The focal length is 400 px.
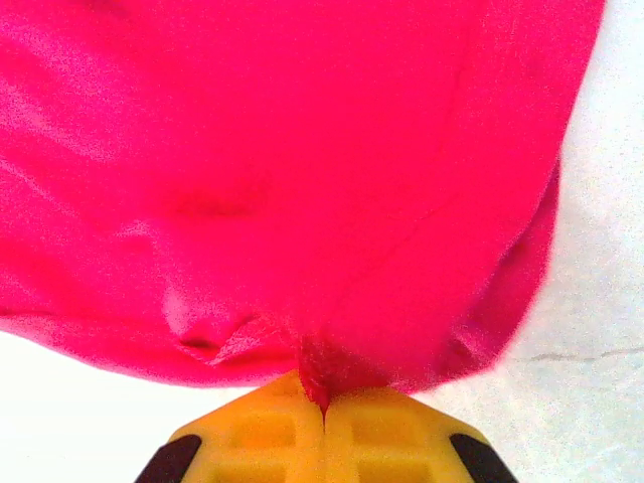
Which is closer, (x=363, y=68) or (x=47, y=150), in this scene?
(x=363, y=68)

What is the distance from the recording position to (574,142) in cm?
9.4

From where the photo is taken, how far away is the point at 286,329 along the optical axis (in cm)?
12.3

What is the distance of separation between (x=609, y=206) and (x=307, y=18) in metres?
0.088

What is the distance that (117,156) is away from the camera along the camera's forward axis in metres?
0.123

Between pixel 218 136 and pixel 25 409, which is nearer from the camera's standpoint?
pixel 218 136

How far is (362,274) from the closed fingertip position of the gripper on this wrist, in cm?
3.6

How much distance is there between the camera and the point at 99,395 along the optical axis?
172mm

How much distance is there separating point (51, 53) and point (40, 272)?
0.245ft

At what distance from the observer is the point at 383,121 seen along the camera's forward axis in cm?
10.2

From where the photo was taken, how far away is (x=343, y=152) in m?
0.107

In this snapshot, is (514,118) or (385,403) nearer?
(385,403)

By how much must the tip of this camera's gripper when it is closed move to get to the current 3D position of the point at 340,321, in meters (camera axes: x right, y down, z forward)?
(0.005, -0.012, 0.024)

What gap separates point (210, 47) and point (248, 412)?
9.3 centimetres

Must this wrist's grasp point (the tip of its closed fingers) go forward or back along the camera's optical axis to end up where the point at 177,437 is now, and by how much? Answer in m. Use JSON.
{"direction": "back", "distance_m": 0.030}

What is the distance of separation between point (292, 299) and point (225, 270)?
22 millimetres

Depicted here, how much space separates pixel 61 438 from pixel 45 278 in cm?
9.8

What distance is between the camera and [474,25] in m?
0.091

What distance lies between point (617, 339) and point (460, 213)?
0.055 m

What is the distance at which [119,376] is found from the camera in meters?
0.164

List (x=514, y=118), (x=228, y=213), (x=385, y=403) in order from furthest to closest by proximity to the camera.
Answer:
(x=228, y=213), (x=514, y=118), (x=385, y=403)

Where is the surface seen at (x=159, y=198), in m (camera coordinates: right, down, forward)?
(-0.049, -0.014, 0.123)

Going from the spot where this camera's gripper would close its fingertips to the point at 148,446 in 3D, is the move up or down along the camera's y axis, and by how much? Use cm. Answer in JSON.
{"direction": "down", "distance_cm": 5.5}

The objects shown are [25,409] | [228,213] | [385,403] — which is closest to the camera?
[385,403]

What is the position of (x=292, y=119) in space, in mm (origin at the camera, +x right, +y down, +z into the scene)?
(-7, -34, 108)

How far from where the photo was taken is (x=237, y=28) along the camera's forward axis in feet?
0.340

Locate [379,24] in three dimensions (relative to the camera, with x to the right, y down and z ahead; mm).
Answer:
(15, -53, 95)
